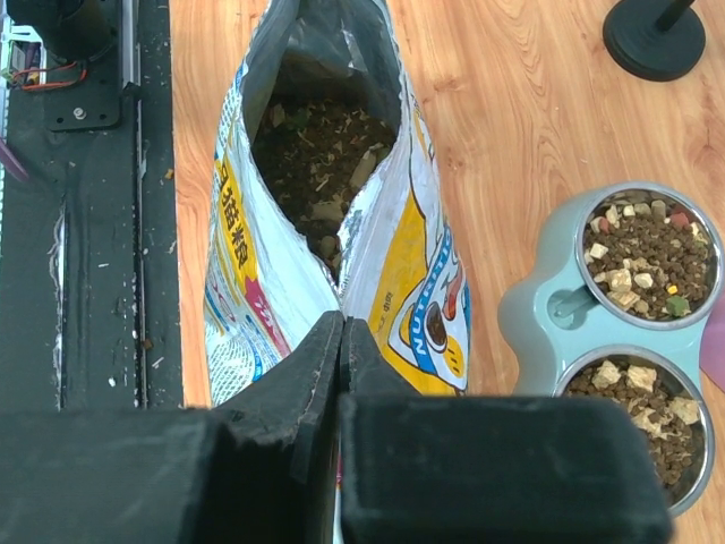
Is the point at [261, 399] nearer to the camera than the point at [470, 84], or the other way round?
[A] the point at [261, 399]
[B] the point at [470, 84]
A

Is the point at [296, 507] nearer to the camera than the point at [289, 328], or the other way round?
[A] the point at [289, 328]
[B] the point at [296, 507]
B

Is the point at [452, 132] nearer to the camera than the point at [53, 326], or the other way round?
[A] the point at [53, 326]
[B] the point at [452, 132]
A

